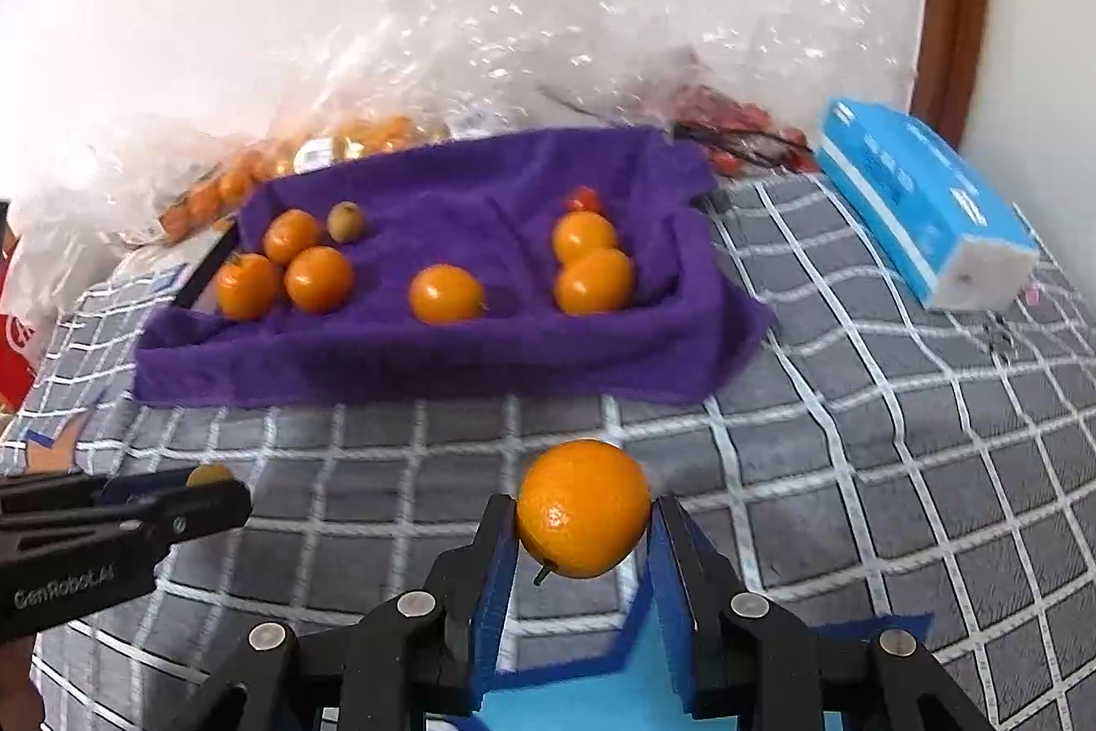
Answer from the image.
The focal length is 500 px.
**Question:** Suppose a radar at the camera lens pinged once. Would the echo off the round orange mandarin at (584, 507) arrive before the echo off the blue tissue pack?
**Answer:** yes

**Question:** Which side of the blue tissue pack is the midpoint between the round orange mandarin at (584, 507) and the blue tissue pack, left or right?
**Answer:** left

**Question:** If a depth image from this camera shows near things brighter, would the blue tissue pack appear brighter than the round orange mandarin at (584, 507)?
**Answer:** no

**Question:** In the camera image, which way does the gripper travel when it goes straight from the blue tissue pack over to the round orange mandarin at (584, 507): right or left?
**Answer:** left

